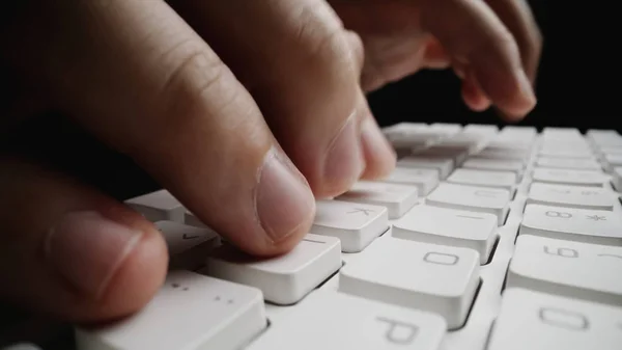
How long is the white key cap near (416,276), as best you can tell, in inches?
0.6
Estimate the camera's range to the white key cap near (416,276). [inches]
2.7
